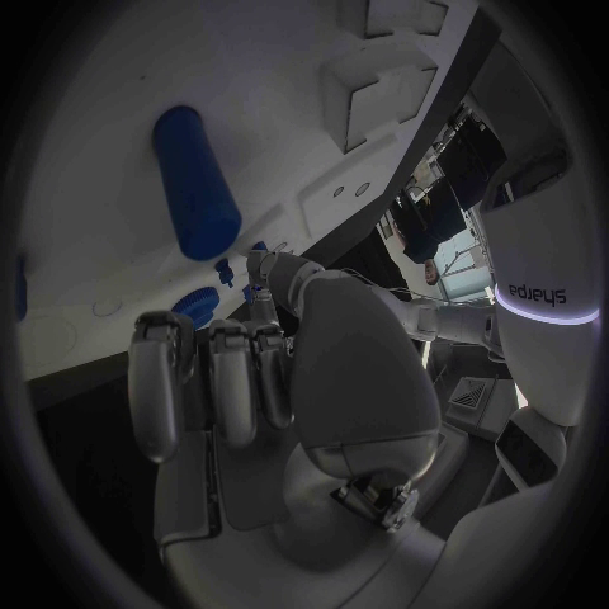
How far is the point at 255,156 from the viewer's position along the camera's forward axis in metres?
0.079

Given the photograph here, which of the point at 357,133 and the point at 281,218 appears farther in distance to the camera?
the point at 281,218

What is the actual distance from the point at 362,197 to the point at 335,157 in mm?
116

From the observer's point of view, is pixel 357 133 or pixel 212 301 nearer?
pixel 357 133

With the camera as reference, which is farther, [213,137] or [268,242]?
[268,242]

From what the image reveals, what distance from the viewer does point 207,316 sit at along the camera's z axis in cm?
17.8

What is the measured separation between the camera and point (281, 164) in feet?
0.309

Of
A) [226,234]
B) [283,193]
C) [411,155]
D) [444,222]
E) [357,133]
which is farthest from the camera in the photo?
[444,222]

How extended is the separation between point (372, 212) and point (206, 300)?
38.9 cm

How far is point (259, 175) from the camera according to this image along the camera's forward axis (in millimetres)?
92

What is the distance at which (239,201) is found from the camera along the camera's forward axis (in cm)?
10.0

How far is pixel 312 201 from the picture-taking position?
0.145 meters

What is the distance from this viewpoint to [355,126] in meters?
0.070

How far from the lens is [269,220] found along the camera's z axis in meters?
0.133

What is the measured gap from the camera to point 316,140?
0.091m

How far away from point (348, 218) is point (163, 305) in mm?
304

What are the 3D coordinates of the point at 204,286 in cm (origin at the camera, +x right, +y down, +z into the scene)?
(-10.2, -1.5, 16.3)

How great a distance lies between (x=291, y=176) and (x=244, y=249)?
0.209 feet

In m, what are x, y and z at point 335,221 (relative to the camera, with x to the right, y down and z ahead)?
(0.054, -0.102, 0.245)

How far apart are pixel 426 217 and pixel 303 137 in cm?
143.8

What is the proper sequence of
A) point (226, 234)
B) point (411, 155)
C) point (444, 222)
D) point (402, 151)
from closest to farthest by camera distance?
point (226, 234)
point (402, 151)
point (411, 155)
point (444, 222)

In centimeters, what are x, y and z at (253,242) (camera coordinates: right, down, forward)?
(-4.2, -4.3, 14.2)

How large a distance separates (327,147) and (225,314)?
278 millimetres
